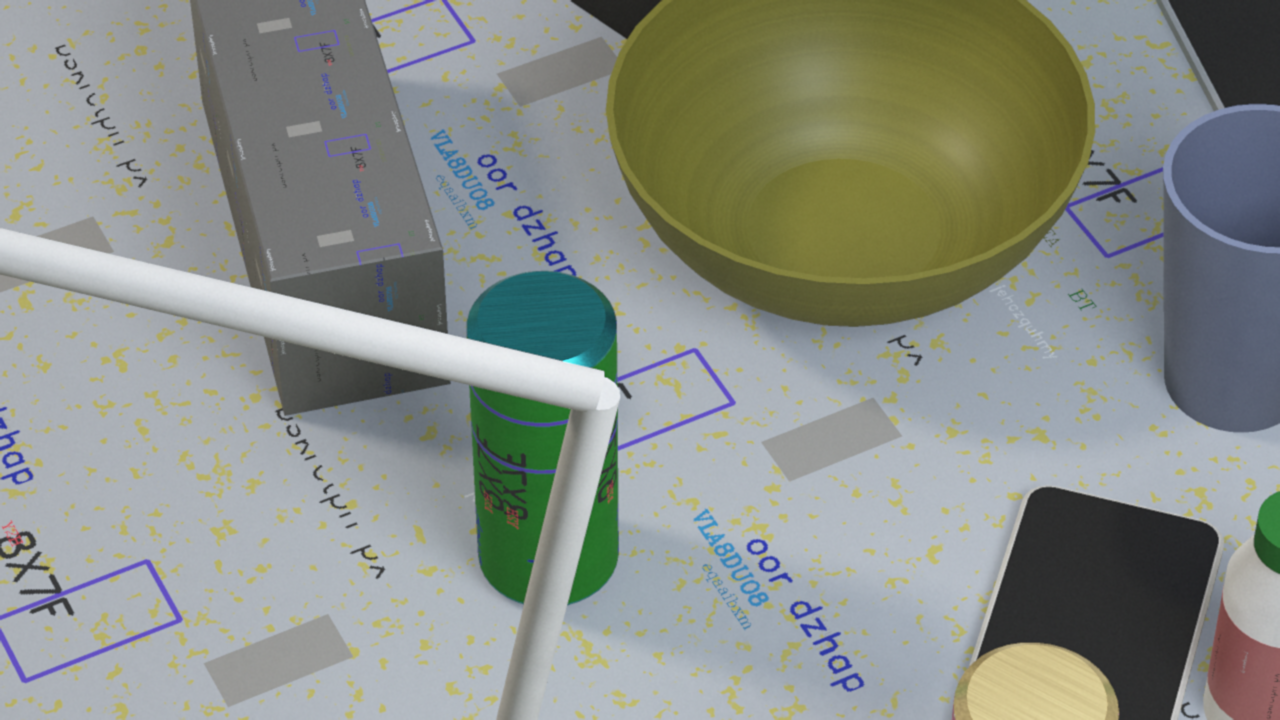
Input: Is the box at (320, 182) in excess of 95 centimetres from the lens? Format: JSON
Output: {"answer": true}
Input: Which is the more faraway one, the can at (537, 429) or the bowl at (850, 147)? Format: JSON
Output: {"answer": "bowl"}
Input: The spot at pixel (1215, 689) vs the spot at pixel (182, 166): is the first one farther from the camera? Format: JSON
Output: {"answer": false}
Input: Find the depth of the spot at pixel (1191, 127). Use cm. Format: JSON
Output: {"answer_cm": 141}
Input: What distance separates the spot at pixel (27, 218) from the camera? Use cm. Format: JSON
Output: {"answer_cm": 154}
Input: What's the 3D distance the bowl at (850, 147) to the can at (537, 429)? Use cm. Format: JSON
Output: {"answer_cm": 29}
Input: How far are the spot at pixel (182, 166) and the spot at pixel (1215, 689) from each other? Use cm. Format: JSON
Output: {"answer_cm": 49}
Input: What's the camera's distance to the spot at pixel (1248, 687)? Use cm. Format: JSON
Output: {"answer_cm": 133}
